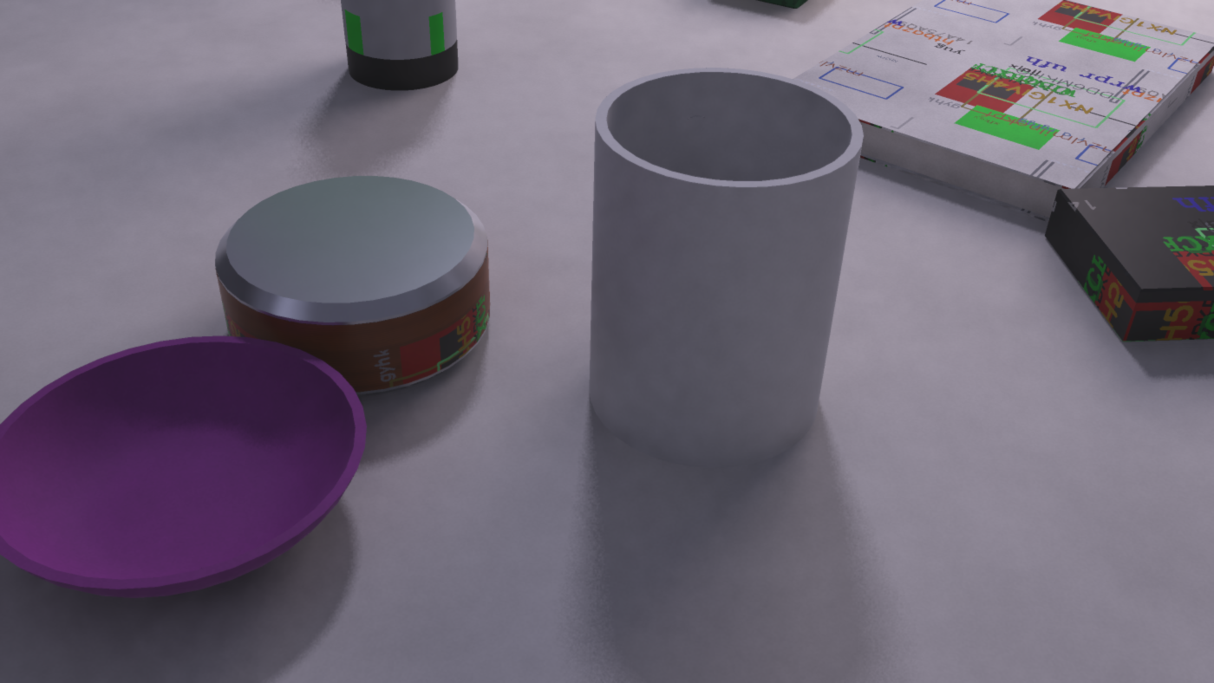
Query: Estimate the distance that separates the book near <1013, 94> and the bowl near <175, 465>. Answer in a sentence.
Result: The segment joining the book near <1013, 94> and the bowl near <175, 465> has a length of 37.9 cm.
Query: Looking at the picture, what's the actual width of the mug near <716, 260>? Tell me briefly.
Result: Measured across, the mug near <716, 260> comes to 6.8 cm.
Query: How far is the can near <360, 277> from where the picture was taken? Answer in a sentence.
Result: Looking through the camera, the can near <360, 277> is about 35.8 cm away.
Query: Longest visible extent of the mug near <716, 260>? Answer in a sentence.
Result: Based on the photo, the length of the mug near <716, 260> is estimated at 11.5 cm.
